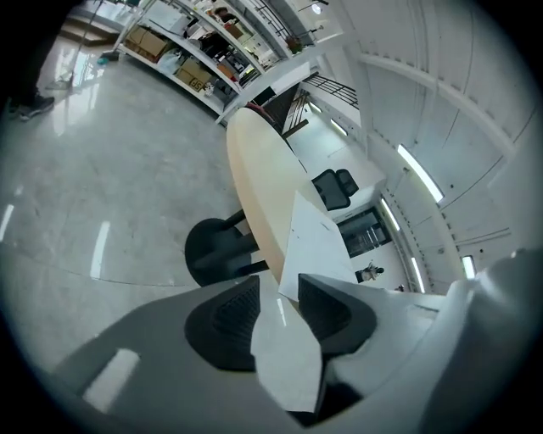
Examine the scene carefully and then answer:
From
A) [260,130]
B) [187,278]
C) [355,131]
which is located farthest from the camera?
[355,131]

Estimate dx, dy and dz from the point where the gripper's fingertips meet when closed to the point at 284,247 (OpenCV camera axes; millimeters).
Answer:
(3, -19, 25)

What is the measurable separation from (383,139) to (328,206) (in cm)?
313.8

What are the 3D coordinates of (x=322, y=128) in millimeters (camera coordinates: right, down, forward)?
(2177, -3930, 4892)

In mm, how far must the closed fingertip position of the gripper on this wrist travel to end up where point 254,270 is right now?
878

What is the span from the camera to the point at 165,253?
0.58m

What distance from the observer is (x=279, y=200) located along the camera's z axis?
190mm

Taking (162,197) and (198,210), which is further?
(198,210)

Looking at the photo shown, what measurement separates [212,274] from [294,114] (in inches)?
244.81

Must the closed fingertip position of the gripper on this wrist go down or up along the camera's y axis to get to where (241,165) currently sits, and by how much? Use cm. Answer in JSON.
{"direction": "up", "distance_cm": 11.6}

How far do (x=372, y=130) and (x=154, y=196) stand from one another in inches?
182.56

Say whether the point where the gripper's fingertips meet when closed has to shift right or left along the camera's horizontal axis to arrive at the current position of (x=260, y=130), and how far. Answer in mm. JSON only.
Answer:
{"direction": "left", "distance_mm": 48}

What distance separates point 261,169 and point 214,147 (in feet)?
5.25

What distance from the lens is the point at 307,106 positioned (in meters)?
5.28

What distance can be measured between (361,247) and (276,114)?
6.23m

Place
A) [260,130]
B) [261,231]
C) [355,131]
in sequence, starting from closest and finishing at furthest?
[261,231] → [260,130] → [355,131]

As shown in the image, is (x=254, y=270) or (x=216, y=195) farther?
(x=216, y=195)

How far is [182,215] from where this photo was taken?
768mm

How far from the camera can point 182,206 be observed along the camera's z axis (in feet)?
2.60

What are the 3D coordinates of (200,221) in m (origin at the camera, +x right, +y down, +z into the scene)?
(-0.531, 0.042, 0.851)

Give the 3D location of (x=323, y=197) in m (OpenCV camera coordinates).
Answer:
(0.579, -0.220, 1.436)

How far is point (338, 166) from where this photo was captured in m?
4.21

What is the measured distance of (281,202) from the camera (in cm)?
19.3

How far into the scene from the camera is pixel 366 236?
14.936ft

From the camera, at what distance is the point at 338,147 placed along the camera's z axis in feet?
14.32

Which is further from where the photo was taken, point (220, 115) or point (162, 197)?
point (220, 115)

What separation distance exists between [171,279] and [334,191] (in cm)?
166.0
